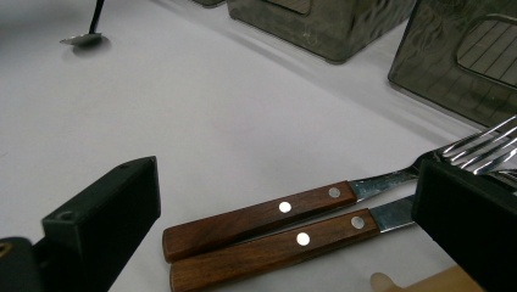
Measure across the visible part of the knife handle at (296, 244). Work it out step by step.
Physical size ≈ 9.5 cm
Endpoints: (170, 280), (375, 223)
Size in pixels = √((375 - 170)² + (280 - 223)²) = 213 px
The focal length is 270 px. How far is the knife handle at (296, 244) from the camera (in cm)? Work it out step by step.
Distance = focal length · physical size / size in pixels = 270 · 9.5 / 213 = 12.0 cm
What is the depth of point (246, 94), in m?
0.203
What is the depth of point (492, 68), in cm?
14.6
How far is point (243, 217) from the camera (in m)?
0.128
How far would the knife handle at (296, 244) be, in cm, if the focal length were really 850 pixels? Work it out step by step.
Distance = focal length · physical size / size in pixels = 850 · 9.5 / 213 = 37.9 cm
